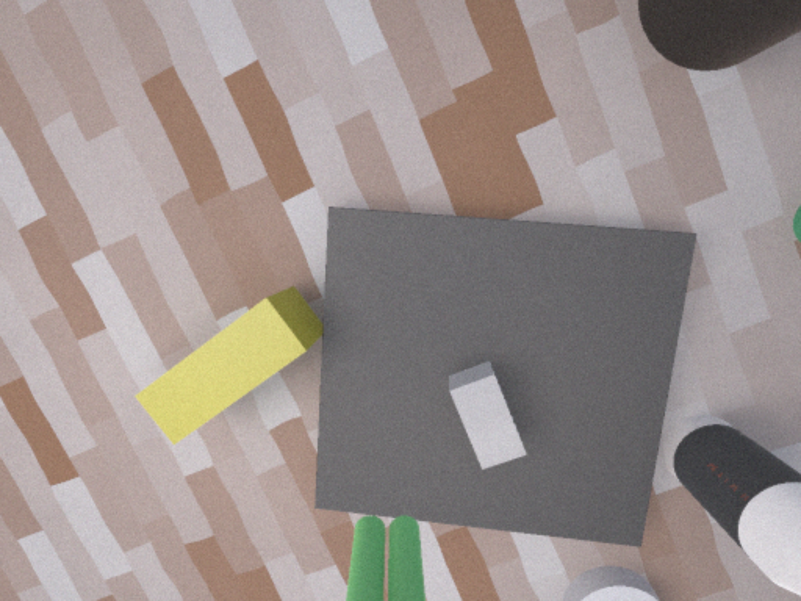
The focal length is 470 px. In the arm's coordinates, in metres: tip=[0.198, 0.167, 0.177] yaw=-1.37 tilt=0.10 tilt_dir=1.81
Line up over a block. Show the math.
Block: pixel (485, 415)
Spot straight below the gripper: (412, 384)
Error right in the picture ≈ 0.045 m
Error up in the picture ≈ -0.006 m
Picture right, in the arm's axes = (cos(yaw), sin(yaw)) = (cos(-1.37), sin(-1.37)) = (0.199, -0.980)
Picture up, in the arm's axes = (-sin(yaw), cos(yaw)) = (0.980, 0.199)
Move = error right × picture right + error up × picture up = 0.045 × (0.199, -0.980) + (-0.006) × (0.980, 0.199) = (0.003, -0.045) m
New position = tip + move = (0.198, 0.167) + (0.003, -0.045) = (0.201, 0.122) m
Distance to move = √(0.003² + (-0.045)²) = 0.045 m
Already lined up (within 0.02 m)? 0.045 ≥ 0.02, so no
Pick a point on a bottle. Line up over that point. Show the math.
Bottle: pixel (742, 492)
Spot straight below the gripper: (412, 384)
Error right in the picture ≈ 0.173 m
Error up in the picture ≈ -0.029 m
Picture right, in the arm's axes = (cos(yaw), sin(yaw)) = (cos(-1.37), sin(-1.37)) = (0.199, -0.980)
Picture up, in the arm's axes = (-sin(yaw), cos(yaw)) = (0.980, 0.199)
Move = error right × picture right + error up × picture up = 0.173 × (0.199, -0.980) + (-0.029) × (0.980, 0.199) = (0.006, -0.175) m
New position = tip + move = (0.198, 0.167) + (0.006, -0.175) = (0.204, -0.008) m
Distance to move = √(0.006² + (-0.175)²) = 0.175 m
Already lined up (within 0.02 m)? 0.175 ≥ 0.02, so no
